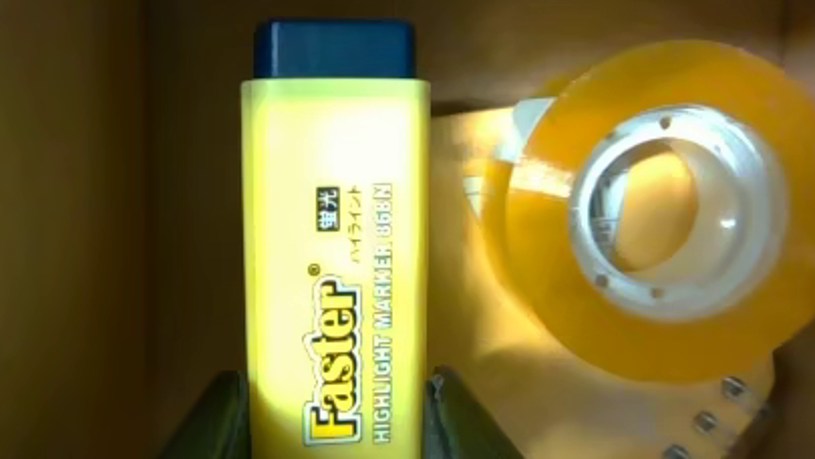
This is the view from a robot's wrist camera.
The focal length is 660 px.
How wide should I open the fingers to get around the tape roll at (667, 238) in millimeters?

About 54 mm.

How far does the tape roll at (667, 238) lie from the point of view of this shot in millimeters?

The depth is 111 mm.

